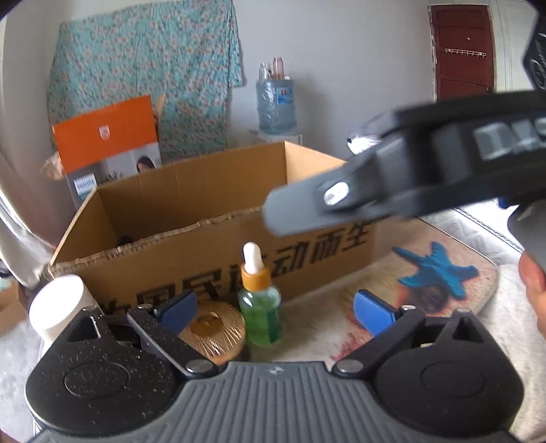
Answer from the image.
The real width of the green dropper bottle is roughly 3 cm.
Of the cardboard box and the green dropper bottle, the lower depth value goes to the green dropper bottle.
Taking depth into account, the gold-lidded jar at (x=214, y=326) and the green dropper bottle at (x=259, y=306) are 4 cm apart.
